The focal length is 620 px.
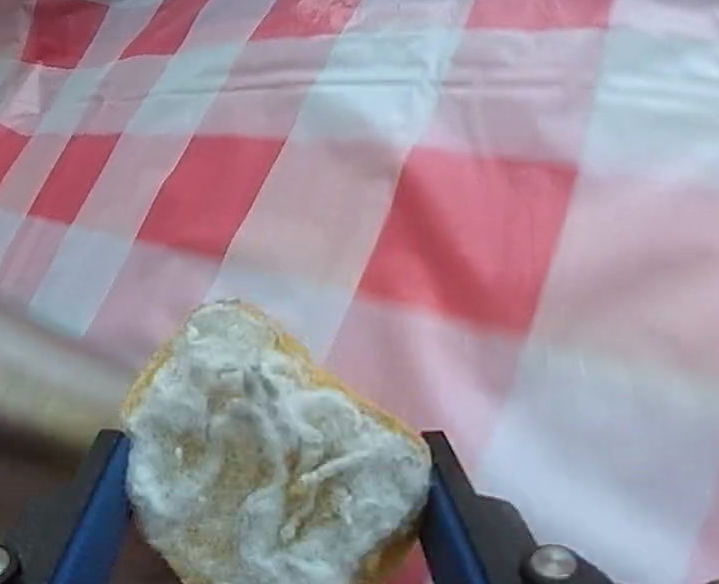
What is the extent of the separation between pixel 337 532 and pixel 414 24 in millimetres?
187

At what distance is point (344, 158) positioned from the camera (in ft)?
0.665

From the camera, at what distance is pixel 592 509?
0.406 feet

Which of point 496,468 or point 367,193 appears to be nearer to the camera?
point 496,468

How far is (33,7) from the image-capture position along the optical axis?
13.79 inches

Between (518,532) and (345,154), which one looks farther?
(345,154)

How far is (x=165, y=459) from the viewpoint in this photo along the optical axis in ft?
0.346

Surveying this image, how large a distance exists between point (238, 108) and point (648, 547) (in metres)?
0.215

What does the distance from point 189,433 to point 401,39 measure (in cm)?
17.0

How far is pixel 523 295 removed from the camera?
0.154 meters

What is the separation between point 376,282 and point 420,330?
0.022 metres

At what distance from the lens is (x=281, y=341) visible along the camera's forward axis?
117 millimetres

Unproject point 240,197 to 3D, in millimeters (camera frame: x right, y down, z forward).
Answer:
(-42, -34, 218)

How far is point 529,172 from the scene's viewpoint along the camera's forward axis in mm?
168

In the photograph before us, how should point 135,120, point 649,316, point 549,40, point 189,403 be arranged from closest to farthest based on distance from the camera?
point 189,403 → point 649,316 → point 549,40 → point 135,120

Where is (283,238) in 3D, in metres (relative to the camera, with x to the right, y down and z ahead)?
(-0.024, -0.017, 0.199)

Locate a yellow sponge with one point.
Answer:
(274, 485)

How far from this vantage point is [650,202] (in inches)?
5.82
